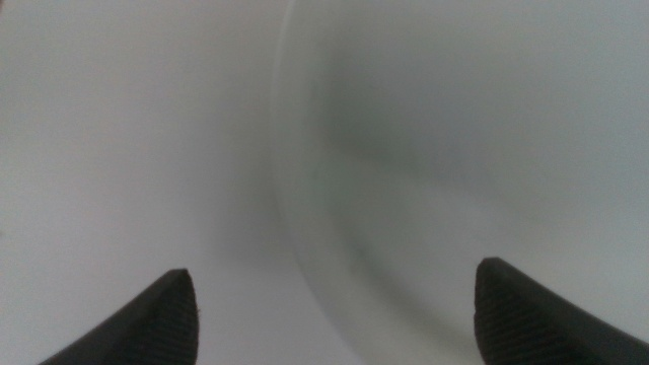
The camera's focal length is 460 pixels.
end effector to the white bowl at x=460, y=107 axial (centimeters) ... 4.7
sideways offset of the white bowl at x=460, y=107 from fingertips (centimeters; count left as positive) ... -3.9
